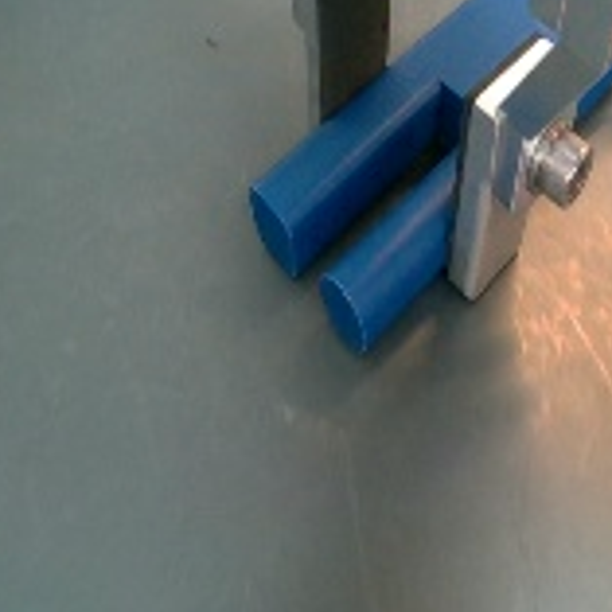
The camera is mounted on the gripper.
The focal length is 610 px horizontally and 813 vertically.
Report the depth value at pixel (469, 454). I need it in centimetres.
12.0 cm
Report the depth value at pixel (582, 516). I need it in centimetres.
11.1 cm
Report the depth value at pixel (278, 446). I need it in centimetres.
12.6 cm
Report the depth value at pixel (376, 192). I need it in centimetres.
15.8 cm
Report the depth value at pixel (9, 130). I need it in centimetres.
18.1 cm
Report the depth value at pixel (551, 426). I need it in centimetres.
12.0 cm
How much distance lies between pixel (551, 426) and pixel (582, 516), point to point in centimetres?
1.5 cm
Where along the depth axis is pixel (524, 146), counting from the camera in centimetres?
11.1 cm
